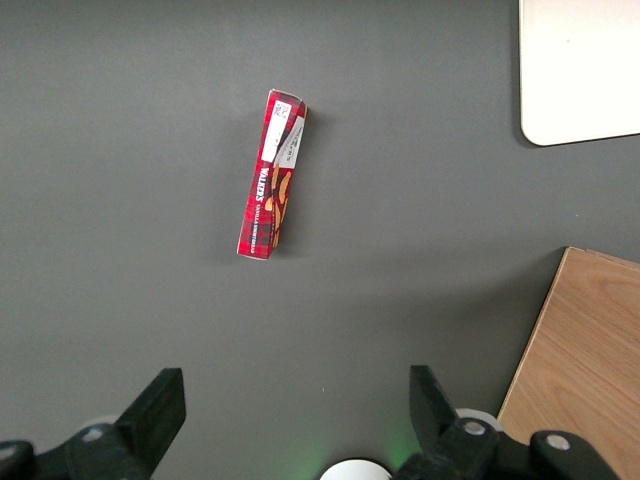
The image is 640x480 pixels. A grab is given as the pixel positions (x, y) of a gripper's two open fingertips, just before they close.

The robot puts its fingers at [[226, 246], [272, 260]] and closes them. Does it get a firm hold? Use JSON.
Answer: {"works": false, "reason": "off_balance"}

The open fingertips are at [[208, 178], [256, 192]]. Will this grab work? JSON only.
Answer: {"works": false, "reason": "finger_hits_object"}

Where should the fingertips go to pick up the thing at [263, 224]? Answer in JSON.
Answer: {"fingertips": [[240, 190], [288, 206]]}

